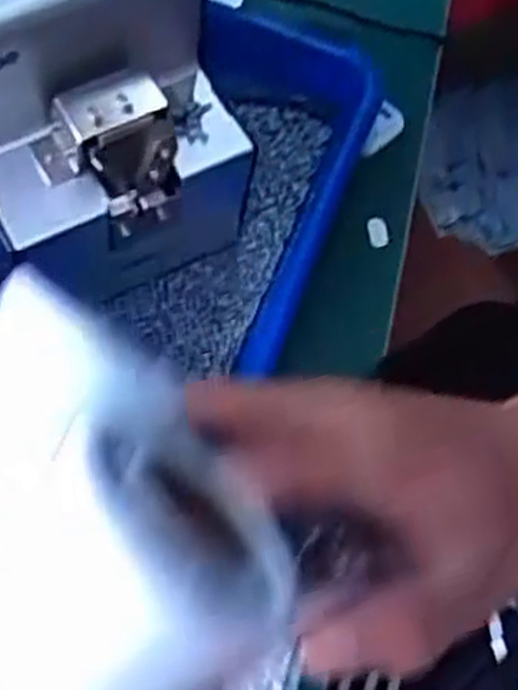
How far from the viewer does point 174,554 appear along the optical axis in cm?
17.6

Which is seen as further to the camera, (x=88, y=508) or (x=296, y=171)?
(x=296, y=171)

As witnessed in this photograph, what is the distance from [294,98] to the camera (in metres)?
0.578

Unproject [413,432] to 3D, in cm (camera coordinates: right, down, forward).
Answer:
(4.6, 2.7, 29.7)

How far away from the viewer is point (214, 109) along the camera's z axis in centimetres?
46.8

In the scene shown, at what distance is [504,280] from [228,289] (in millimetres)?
476

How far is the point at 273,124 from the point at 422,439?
323 millimetres

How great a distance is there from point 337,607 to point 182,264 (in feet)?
0.924

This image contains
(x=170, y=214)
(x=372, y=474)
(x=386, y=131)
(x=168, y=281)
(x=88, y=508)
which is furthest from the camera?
(x=386, y=131)

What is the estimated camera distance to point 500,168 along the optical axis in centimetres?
132.1

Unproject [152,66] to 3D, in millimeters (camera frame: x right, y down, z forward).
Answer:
(-50, -127, 459)

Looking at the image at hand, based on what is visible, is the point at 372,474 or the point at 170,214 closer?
the point at 372,474

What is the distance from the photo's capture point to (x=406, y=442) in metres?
0.293

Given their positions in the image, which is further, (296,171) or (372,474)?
(296,171)

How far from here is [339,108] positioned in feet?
1.901

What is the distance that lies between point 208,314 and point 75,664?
348 mm

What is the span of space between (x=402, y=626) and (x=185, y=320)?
267 millimetres

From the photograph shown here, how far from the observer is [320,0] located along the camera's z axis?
604 millimetres

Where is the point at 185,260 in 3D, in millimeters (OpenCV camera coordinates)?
(-39, -44, 518)

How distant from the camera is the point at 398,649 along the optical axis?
0.882 ft

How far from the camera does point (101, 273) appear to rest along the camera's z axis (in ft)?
1.575

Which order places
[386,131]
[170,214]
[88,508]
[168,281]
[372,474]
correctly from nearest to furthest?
[88,508] < [372,474] < [170,214] < [168,281] < [386,131]

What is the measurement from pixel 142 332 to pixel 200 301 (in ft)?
0.114
